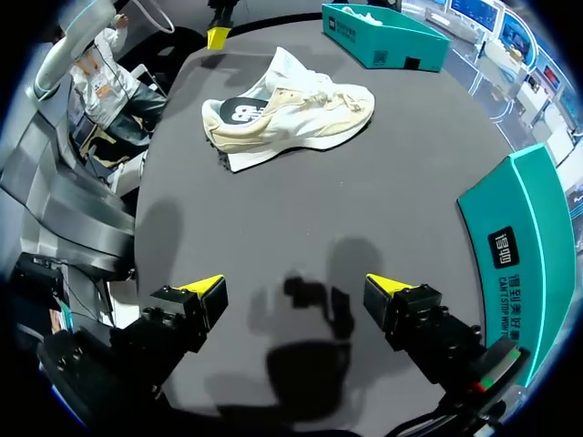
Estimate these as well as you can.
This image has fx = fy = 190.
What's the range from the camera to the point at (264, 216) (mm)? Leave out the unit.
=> 280
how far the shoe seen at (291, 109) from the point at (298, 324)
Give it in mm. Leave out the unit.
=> 287
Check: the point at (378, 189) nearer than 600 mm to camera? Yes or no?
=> yes
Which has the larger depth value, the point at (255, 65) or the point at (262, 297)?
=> point at (255, 65)
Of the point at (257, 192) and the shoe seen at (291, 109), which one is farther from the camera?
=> point at (257, 192)
